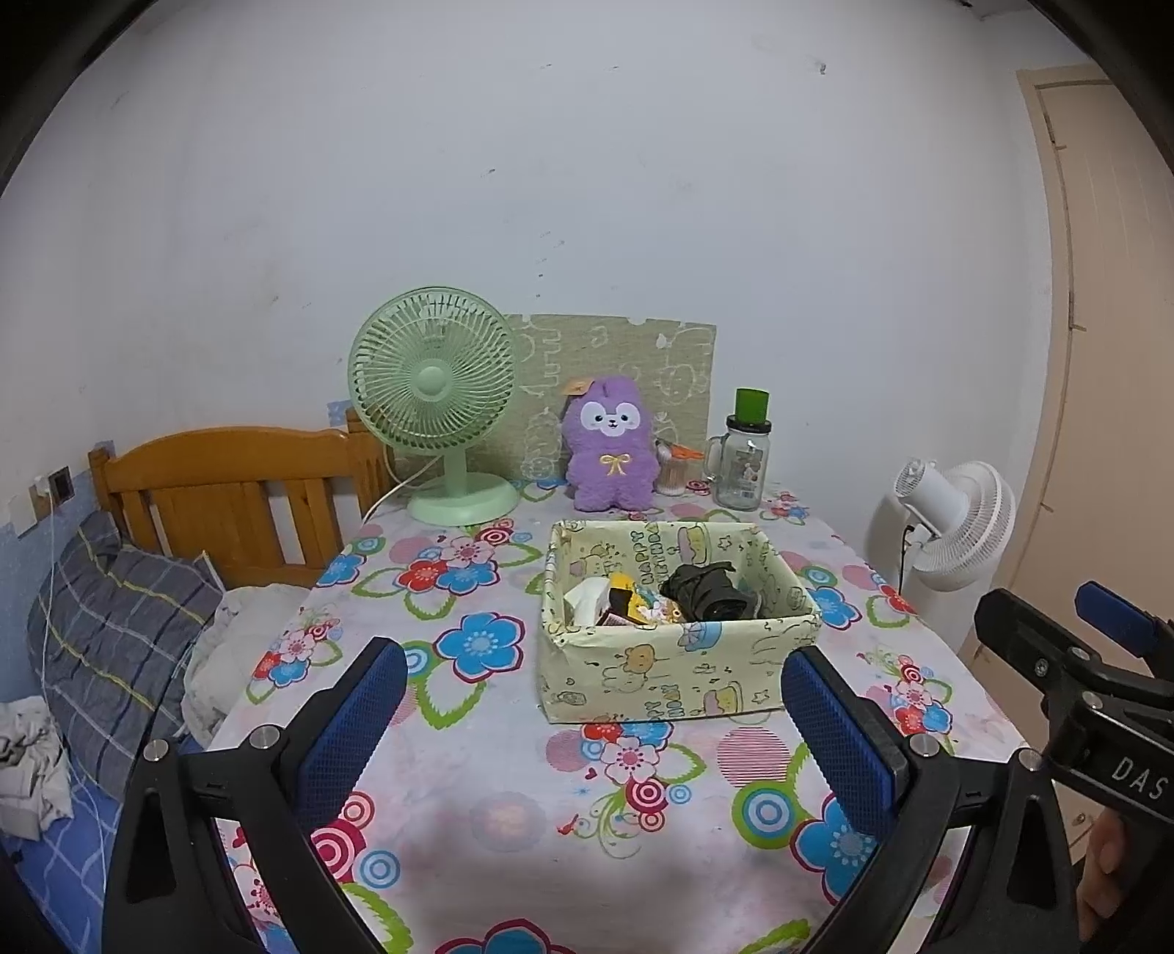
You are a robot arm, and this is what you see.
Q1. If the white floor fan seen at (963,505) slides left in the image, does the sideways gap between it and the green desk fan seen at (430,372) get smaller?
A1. yes

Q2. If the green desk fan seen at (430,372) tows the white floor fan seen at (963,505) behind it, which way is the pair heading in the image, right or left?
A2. left

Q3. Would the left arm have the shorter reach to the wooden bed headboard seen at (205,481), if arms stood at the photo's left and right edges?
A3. yes

